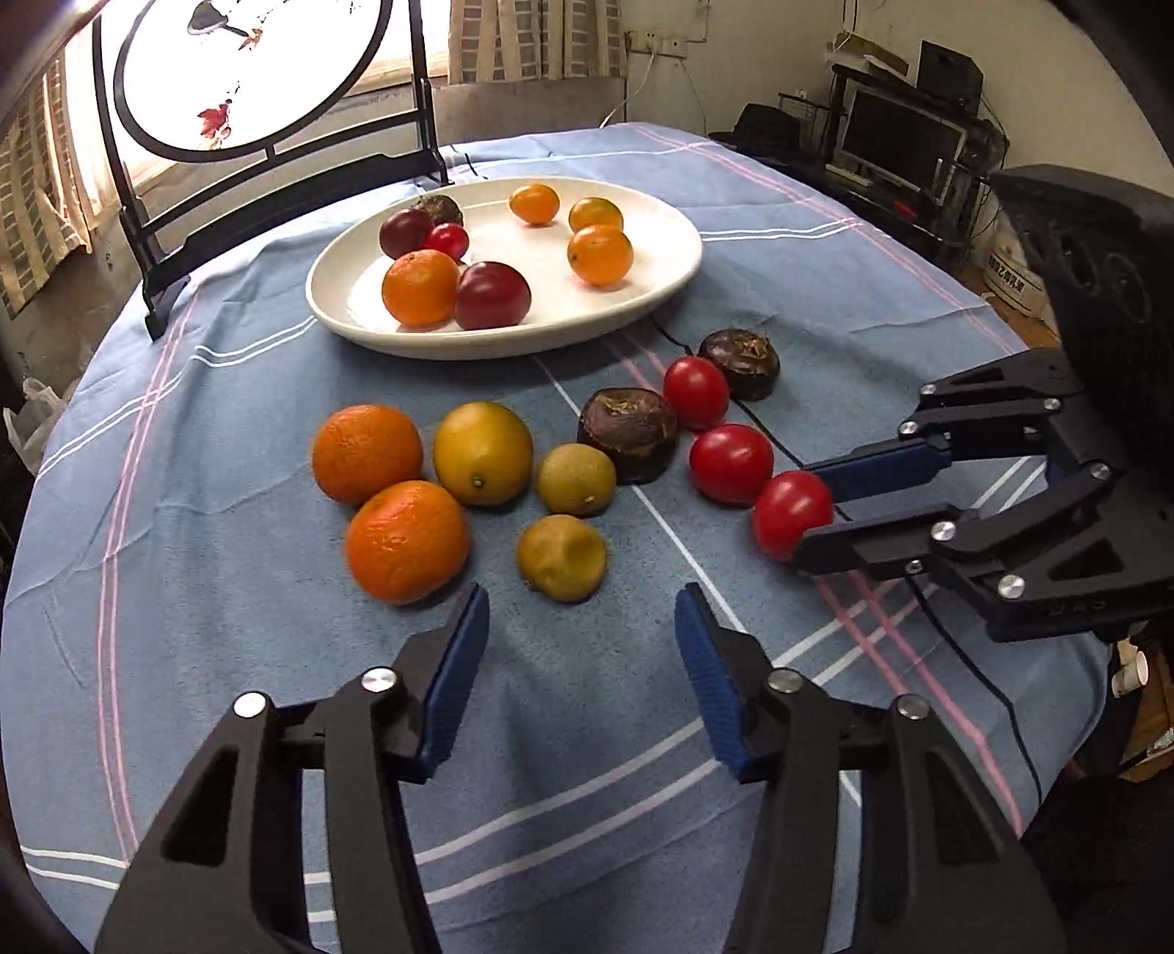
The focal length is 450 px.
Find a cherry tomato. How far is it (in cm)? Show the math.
Location: (731, 461)
Edges: (724, 503), (737, 424)
Apparent size = √((737 − 724)² + (503 − 424)²) = 80 px
True size ≈ 2.9 cm
Distance = focal length × true size / apparent size = 450 × 2.9 / 80 = 16.3 cm
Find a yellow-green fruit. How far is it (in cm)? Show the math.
Location: (560, 551)
Edges: (522, 534), (601, 579)
Apparent size = √((601 − 522)² + (579 − 534)²) = 91 px
True size ≈ 2.8 cm
Distance = focal length × true size / apparent size = 450 × 2.8 / 91 = 13.8 cm
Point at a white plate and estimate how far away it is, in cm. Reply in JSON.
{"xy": [662, 240], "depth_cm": 28.0}
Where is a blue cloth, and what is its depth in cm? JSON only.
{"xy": [193, 455], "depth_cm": 17.8}
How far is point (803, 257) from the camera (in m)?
0.319
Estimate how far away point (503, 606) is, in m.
0.144
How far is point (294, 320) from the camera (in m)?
0.261
